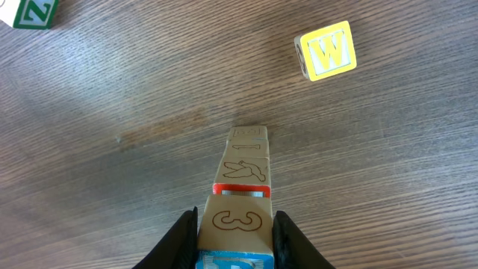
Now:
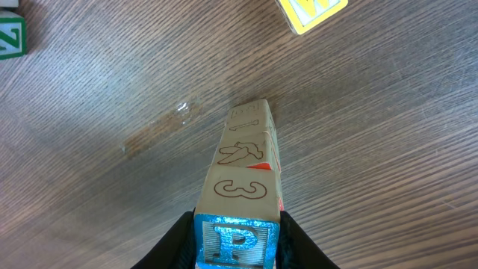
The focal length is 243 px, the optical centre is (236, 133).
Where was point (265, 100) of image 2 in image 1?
[265, 127]
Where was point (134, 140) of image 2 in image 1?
[131, 135]
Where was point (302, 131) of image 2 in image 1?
[290, 161]
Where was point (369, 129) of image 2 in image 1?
[348, 173]
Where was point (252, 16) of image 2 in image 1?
[272, 53]
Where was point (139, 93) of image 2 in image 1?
[150, 92]
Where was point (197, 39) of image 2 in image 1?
[219, 59]
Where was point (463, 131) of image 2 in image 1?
[422, 192]
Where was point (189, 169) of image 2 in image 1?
[177, 174]
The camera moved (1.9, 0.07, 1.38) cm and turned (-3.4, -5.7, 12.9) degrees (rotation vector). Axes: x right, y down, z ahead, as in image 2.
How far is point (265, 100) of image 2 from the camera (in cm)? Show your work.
Same point in image 1: (265, 127)
Lens distortion: small
With the camera's turn undone = (265, 127) rotated by (3.4, 5.7, -12.9) degrees = (286, 103)
Parallax in x = 286 - 265 = 21 px
Pixels from centre = 286 - 236 = 50 px
Depth = (focal length * move right - pixels from centre * move ahead) / parallax = (243 * 1.9 - 50 * 1.38) / 21 = (461.7 - 69) / 21 = 392.7 / 21 = 18.7 cm
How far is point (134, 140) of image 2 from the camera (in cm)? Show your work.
Same point in image 1: (131, 135)
Lens distortion: small
With the camera's turn undone = (131, 135) rotated by (3.4, 5.7, -12.9) degrees = (160, 141)
Parallax in x = 160 - 134 = 26 px
Pixels from centre = 160 - 236 = -76 px
Depth = (focal length * move right - pixels from centre * move ahead) / parallax = (243 * 1.9 - (-76) * 1.38) / 26 = (461.7 - (-104.88)) / 26 = 566.58 / 26 = 21.8 cm
